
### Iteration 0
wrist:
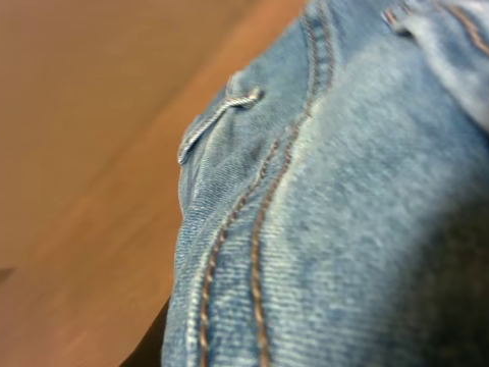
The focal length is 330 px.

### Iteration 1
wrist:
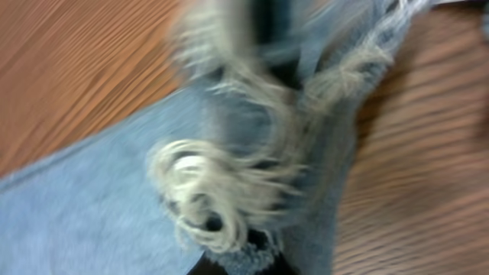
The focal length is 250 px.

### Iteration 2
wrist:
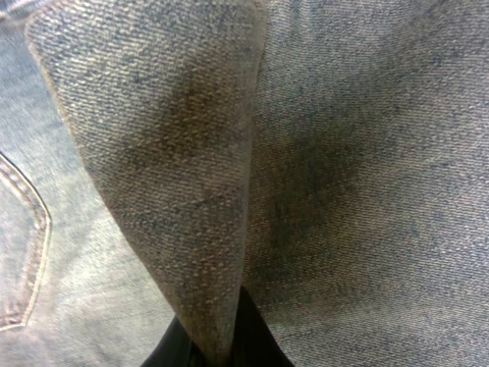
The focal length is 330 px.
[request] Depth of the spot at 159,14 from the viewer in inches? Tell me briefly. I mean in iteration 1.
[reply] Roughly 8.3 inches from the viewpoint.

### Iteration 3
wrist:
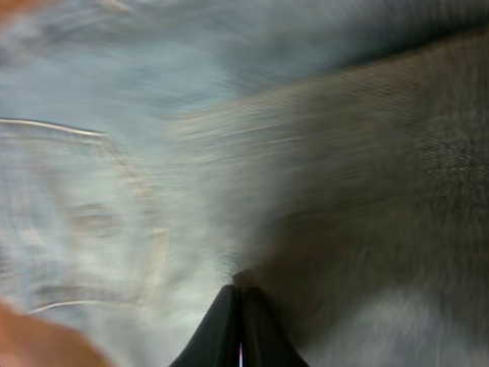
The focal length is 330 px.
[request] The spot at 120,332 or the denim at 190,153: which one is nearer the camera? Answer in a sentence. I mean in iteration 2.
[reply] The denim at 190,153 is nearer.
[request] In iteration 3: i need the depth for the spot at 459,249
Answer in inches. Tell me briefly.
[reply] 3.9 inches, roughly.
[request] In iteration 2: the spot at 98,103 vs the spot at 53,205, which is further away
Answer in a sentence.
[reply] It's the spot at 53,205.
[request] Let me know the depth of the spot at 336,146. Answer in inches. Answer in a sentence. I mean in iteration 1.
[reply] The spot at 336,146 sits about 5.9 inches away.
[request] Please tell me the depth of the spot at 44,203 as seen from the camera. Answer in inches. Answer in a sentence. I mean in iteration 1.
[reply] It's 10.4 inches away.
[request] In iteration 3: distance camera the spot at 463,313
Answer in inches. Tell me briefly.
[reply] Estimated at 4.1 inches.
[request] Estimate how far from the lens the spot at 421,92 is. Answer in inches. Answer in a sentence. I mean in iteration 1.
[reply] The spot at 421,92 sits about 5.5 inches away.
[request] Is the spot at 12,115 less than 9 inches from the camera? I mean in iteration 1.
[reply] No
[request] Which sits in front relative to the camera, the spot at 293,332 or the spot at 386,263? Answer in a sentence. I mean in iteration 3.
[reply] The spot at 386,263 is nearer the lens.
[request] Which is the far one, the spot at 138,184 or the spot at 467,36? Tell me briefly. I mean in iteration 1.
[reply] Probably the spot at 138,184.
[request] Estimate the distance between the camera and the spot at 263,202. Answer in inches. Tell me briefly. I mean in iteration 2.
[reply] Approximately 5.3 inches.
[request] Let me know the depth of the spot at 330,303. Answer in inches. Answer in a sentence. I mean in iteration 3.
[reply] I'd say 5.1 inches.
